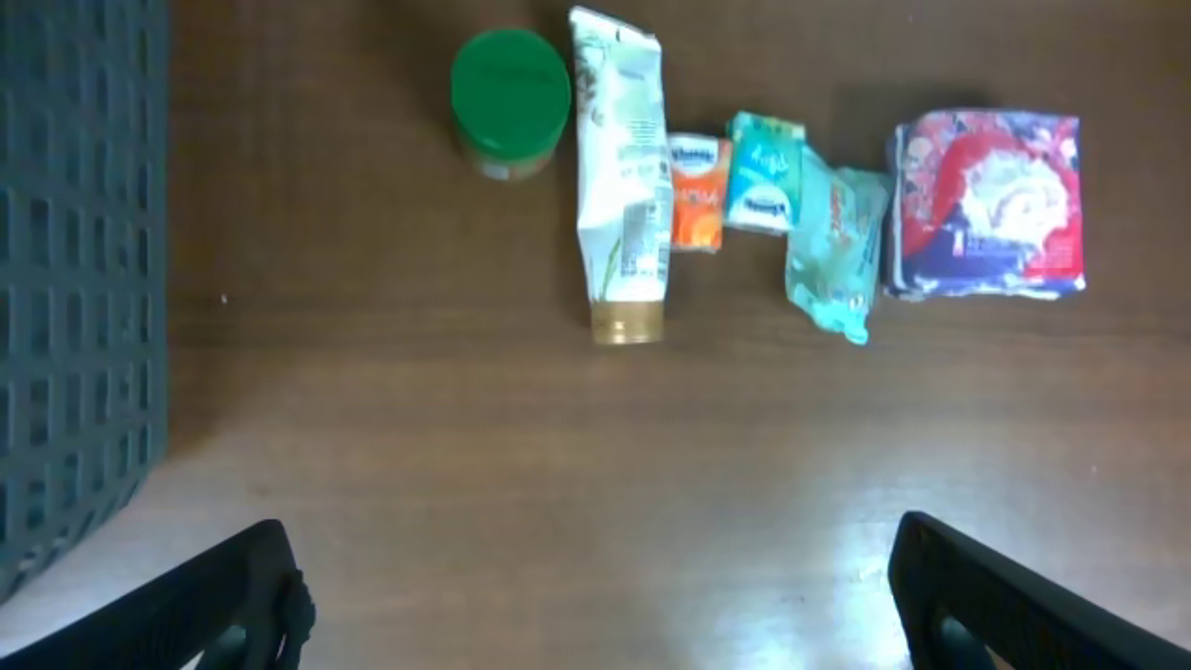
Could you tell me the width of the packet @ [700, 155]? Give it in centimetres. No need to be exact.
3 cm
